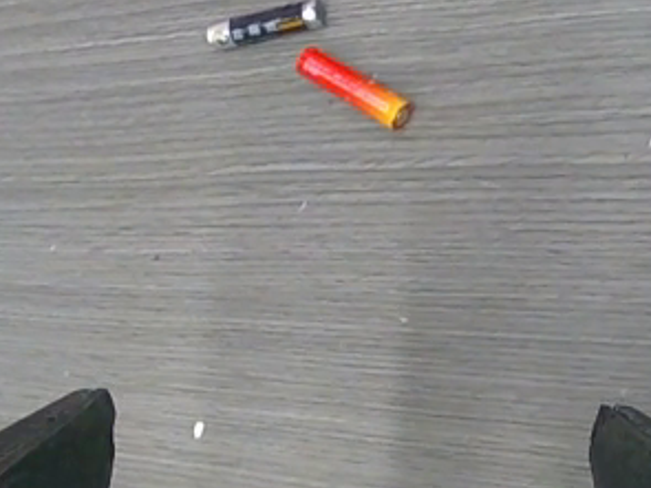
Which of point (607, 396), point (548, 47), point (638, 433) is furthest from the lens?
point (548, 47)

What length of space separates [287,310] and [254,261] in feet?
0.070

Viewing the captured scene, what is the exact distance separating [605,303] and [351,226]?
3.33 inches

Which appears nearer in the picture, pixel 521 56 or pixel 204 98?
pixel 521 56

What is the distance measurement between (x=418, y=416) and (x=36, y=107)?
199mm

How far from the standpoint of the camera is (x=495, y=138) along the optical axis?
269 millimetres

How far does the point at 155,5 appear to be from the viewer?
13.19 inches

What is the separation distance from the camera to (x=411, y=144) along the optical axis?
28.0cm

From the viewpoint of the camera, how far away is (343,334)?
0.910 ft

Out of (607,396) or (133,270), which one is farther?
(133,270)

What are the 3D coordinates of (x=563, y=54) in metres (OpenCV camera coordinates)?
(0.073, -0.057, 0.264)

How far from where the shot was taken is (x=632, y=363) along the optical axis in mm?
239

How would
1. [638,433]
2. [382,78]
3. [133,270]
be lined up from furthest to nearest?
[133,270]
[382,78]
[638,433]

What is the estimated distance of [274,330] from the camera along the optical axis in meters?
0.288

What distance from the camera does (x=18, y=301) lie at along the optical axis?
13.27 inches

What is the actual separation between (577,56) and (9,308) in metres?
0.227

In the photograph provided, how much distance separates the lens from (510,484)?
0.246 meters

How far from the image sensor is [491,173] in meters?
0.267

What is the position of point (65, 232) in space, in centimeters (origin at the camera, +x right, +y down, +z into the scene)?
(-9.8, -0.4, 33.3)

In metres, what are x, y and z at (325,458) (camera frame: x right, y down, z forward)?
(0.000, 0.068, 0.272)

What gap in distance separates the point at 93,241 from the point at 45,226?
2.5 cm

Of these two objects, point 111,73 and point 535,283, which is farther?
point 111,73

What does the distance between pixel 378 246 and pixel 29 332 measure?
0.473 ft
